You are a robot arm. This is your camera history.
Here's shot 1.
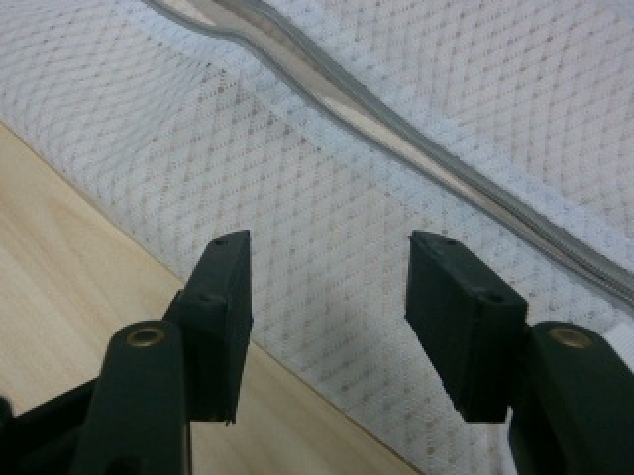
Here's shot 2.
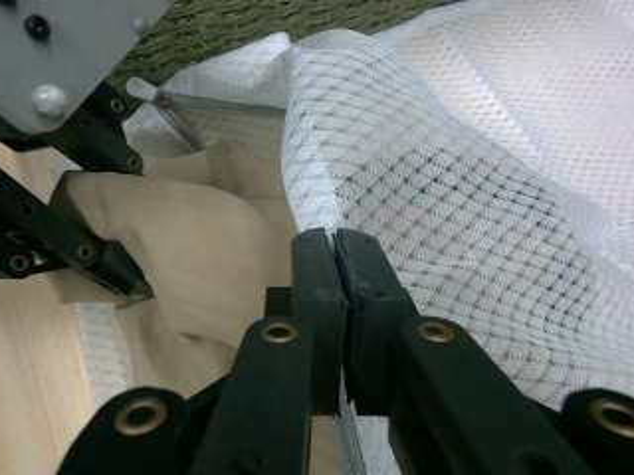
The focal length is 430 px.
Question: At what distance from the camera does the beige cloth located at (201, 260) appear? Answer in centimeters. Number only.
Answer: 16.0

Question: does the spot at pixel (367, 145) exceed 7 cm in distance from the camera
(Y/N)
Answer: Y

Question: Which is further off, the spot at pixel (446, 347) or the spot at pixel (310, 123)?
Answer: spot at pixel (310, 123)

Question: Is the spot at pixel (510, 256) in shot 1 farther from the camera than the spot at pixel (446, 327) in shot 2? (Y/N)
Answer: Y

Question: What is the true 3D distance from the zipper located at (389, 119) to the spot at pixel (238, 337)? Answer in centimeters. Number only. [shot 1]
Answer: 10.8

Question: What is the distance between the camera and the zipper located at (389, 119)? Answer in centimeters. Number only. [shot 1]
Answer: 16.0

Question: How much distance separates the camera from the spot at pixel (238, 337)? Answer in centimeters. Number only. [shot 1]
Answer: 8.2

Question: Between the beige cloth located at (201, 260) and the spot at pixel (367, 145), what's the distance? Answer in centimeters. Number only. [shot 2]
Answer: 7.9

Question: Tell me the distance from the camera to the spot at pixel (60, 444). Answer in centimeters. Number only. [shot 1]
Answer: 5.9

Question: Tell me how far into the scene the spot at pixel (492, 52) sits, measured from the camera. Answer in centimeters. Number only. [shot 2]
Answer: 29.1

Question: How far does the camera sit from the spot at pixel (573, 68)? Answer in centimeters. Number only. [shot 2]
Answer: 29.2

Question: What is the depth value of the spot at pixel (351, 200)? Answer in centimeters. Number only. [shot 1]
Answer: 15.0

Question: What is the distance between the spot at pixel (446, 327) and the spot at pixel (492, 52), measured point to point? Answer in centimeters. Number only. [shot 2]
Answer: 27.5

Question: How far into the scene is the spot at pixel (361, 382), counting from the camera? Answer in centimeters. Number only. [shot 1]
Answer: 13.2

